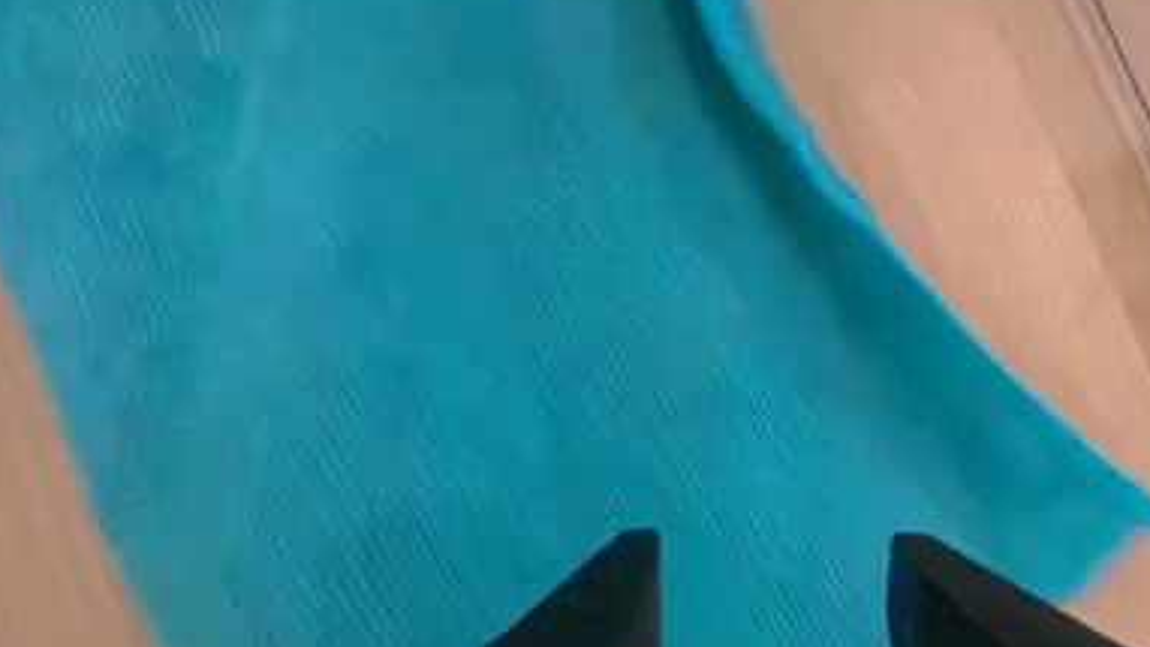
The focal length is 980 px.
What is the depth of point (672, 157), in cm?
18.9
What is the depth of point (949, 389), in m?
0.194
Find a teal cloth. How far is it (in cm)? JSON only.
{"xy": [477, 308], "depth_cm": 17.5}
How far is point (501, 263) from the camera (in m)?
0.178
